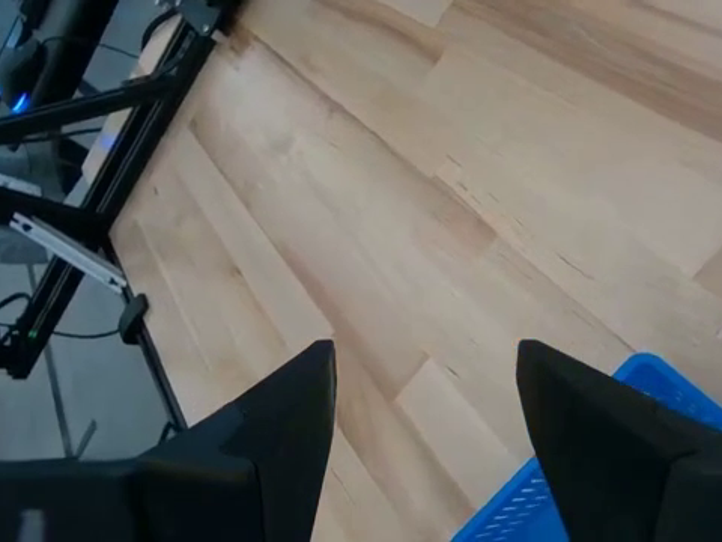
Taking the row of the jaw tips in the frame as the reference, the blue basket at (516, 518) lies below it.
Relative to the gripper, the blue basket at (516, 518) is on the right.
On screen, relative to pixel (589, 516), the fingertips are higher.
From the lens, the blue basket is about 26.3 cm away.
